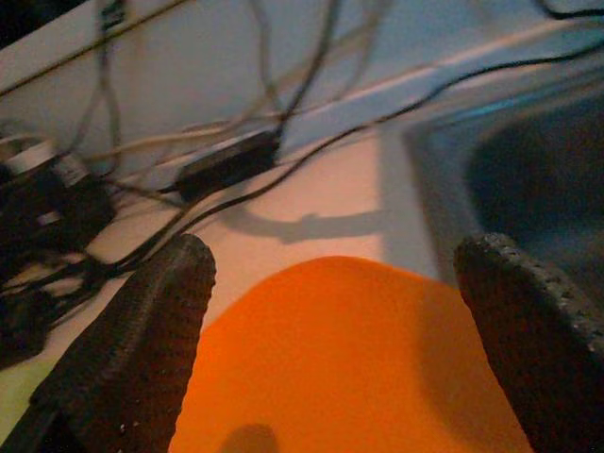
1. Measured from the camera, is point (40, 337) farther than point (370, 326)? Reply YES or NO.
YES.
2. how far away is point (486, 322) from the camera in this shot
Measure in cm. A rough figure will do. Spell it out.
Nine centimetres.
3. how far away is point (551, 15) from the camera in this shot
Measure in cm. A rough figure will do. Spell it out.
Thirty-three centimetres.
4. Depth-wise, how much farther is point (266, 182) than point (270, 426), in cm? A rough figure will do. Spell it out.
Twenty-five centimetres.
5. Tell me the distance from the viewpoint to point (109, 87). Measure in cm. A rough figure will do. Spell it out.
Forty-seven centimetres.
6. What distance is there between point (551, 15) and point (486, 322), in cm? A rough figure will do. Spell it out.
Thirty-seven centimetres.
